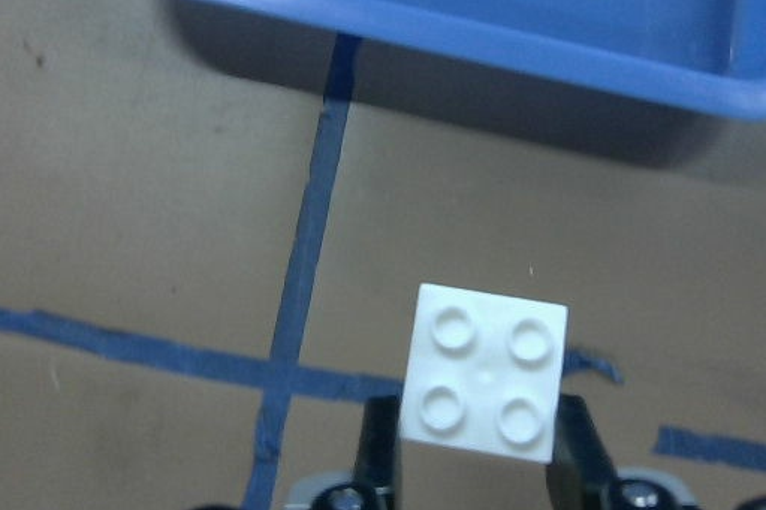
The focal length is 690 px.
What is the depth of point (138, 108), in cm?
25.7
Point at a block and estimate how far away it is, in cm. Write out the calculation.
Position in the image: (483, 376)
Edge pixels: (473, 449), (497, 294)
Span in pixels = √((497 − 473)² + (449 − 294)²) = 157 px
Real span ≈ 3.1 cm
Depth = focal length × real span ÷ span in pixels = 690 × 3.1 ÷ 157 = 13.6 cm
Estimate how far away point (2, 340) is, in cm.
23.6
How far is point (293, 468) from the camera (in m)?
0.235
